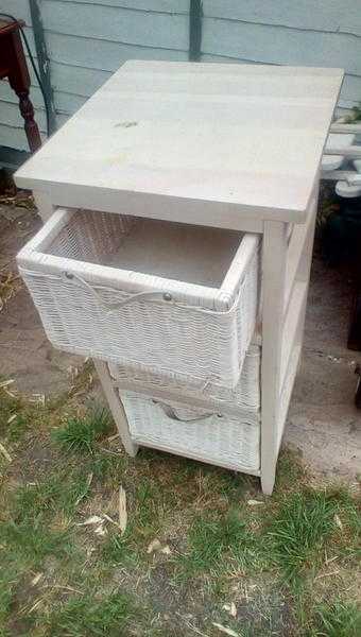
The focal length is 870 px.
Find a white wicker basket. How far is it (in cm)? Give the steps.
Position in the image: (137, 294)
Edges: (18, 260), (254, 317)
Apparent size = √((254 − 18)² + (317 − 260)²) = 243 px
True size ≈ 36.2 cm
Depth = focal length × true size / apparent size = 870 × 36.2 / 243 = 129.6 cm
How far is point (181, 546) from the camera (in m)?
1.739
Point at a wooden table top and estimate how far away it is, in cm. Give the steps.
Position in the image: (194, 143)
Edges: (19, 169), (328, 124)
Apparent size = √((328 − 19)² + (169 − 124)²) = 312 px
True size ≈ 49.3 cm
Depth = focal length × true size / apparent size = 870 × 49.3 / 312 = 137.5 cm
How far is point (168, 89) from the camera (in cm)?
151.9
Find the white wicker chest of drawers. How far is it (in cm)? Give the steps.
Position in the image: (206, 188)
Edges: (181, 452), (190, 64)
Apparent size = √((190 − 181)² + (452 − 64)²) = 388 px
True size ≈ 60.9 cm
Depth = focal length × true size / apparent size = 870 × 60.9 / 388 = 136.6 cm
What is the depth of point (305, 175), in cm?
127.1
